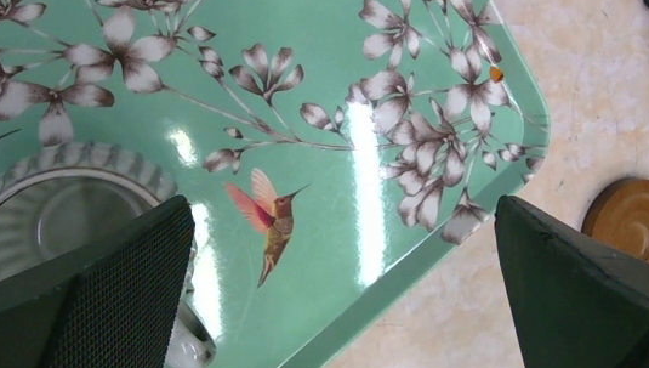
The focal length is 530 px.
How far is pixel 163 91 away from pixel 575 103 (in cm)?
31.2

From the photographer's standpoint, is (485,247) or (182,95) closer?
(182,95)

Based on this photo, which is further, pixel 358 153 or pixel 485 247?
pixel 485 247

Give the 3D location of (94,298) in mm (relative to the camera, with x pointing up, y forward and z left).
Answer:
(-20, 94, 40)

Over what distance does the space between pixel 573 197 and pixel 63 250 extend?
364 mm

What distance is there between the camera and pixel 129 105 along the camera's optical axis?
0.29 m

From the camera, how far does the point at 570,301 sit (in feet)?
0.33

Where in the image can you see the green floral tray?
[306,10]

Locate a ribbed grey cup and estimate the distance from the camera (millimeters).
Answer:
(52,216), 283 millimeters

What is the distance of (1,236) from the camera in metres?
0.24

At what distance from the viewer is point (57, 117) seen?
0.28 meters

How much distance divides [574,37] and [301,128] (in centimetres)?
23.8

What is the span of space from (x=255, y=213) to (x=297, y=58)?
0.10 meters

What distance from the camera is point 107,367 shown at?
0.326ft

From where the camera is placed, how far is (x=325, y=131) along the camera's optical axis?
33.4 centimetres

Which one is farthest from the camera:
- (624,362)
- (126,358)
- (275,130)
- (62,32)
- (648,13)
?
(648,13)

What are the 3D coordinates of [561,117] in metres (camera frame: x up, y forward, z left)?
(0.053, 0.403, -0.187)

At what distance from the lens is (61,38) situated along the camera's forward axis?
27.8 centimetres

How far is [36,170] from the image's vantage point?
8.51 inches
